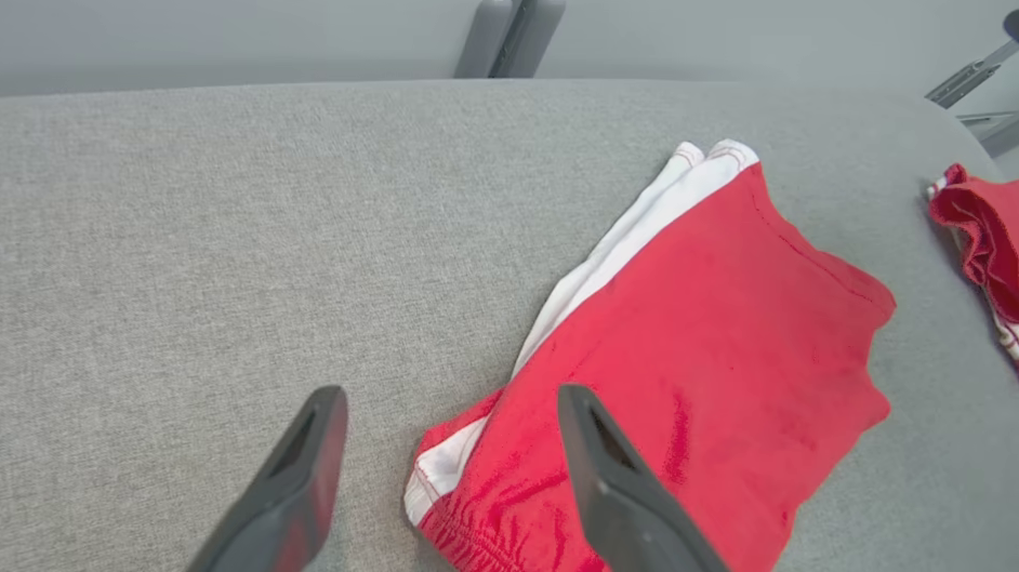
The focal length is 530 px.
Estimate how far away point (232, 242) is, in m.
0.250
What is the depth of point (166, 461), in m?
0.209
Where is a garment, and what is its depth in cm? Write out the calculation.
Position in the image: (707, 320)
Edges: (543, 306), (791, 524)
Span in the image = √((791 − 543)² + (524 − 306)²) = 330 px
Physical span ≈ 16.0 cm
Distance from the camera = focal length × physical span / span in the image = 530 × 16.0 / 330 = 25.7 cm
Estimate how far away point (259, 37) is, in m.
0.505
